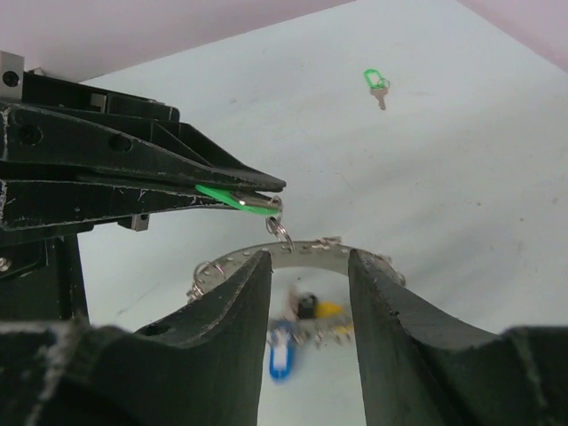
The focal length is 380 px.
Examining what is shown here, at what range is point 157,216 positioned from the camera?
0.456 metres

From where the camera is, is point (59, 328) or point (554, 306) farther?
point (554, 306)

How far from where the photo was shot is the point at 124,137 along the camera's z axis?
17.3 centimetres

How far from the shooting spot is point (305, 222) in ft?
1.407

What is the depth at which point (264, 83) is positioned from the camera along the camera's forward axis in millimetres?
585

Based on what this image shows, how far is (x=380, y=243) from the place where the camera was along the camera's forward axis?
1.318 ft

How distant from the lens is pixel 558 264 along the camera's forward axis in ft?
1.196

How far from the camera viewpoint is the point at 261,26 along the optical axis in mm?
750

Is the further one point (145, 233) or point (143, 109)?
point (145, 233)

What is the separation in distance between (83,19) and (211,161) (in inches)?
22.71

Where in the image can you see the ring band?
[304, 251]

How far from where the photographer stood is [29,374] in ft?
0.109

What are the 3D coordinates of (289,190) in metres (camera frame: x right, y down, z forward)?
(0.008, -0.027, 0.458)

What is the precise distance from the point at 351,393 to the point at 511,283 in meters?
0.191

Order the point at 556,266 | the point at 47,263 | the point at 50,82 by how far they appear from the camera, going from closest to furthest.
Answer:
the point at 50,82
the point at 556,266
the point at 47,263

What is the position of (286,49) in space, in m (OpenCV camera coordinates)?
(0.005, -0.272, 0.635)

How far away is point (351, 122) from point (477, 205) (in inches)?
7.81

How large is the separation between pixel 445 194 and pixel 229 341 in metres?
0.408
